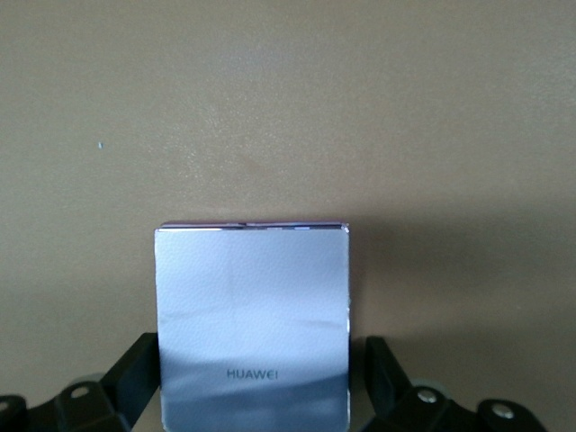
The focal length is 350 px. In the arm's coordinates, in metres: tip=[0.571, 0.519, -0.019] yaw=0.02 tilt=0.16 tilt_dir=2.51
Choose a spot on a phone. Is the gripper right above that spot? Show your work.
Phone: at (251, 314)
Going straight down, the gripper lands at: (267, 344)
Gap right in the picture ≈ 0.001 m
Gap up in the picture ≈ 0.024 m
Picture right, in the arm's axes = (cos(yaw), sin(yaw)) = (cos(0.02), sin(0.02)) = (1.000, 0.020)
Picture up, in the arm's axes = (-sin(yaw), cos(yaw)) = (-0.020, 1.000)
Move = gap right × picture right + gap up × picture up = 0.001 × (1.000, 0.020) + 0.024 × (-0.020, 1.000) = (0.001, 0.024) m
Target = tip + move = (0.571, 0.519) + (0.001, 0.024) = (0.572, 0.543) m
Distance to move = √(0.001² + 0.024²) = 0.024 m
Lined up (within 0.02 m)? 0.024 ≥ 0.02, so no
